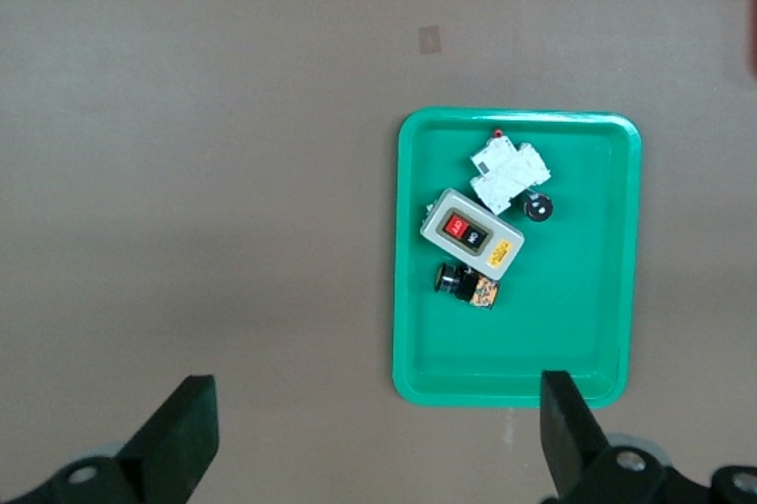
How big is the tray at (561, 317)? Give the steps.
Actual size ~ 32.7 cm
Edges: (511, 406), (520, 111)
Size in pixels = sqrt((520 - 511)**2 + (406 - 111)**2) = 295 px
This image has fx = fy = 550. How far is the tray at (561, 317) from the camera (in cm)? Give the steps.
Depth = focal length * actual size / size in pixels = 550 * 32.7 / 295 = 61.0 cm
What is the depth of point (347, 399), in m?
0.638
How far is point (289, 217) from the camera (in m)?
0.618
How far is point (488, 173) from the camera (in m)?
0.583
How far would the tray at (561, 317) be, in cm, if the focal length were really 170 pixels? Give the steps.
Depth = focal length * actual size / size in pixels = 170 * 32.7 / 295 = 18.8 cm
